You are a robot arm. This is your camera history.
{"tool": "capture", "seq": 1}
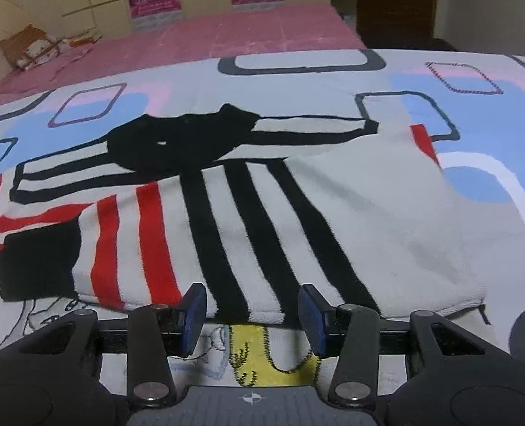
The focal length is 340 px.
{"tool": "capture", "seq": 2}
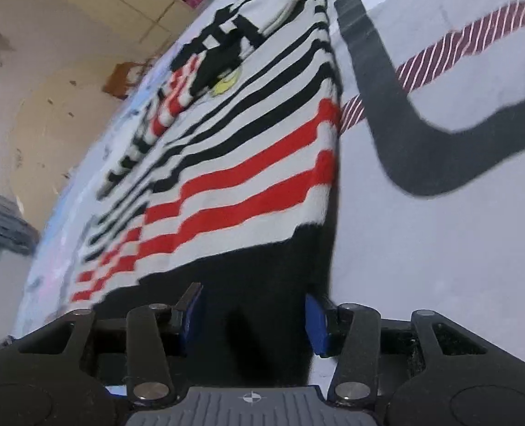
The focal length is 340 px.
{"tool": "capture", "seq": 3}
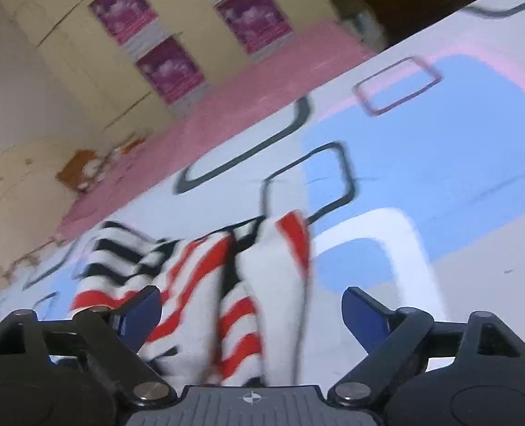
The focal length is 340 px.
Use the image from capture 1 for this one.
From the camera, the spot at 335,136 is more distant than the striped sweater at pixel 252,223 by 75 millimeters.
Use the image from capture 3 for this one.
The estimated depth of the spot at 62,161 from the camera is 2012 millimeters.
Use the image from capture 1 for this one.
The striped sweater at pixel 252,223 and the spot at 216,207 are 33 millimeters apart.
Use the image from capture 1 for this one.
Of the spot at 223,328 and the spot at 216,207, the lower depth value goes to the spot at 223,328.
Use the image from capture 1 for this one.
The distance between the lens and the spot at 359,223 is 238 millimeters.
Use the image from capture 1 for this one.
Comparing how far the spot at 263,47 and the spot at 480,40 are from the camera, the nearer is the spot at 263,47.
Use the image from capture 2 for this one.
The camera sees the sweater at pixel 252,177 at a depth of 226 millimeters.
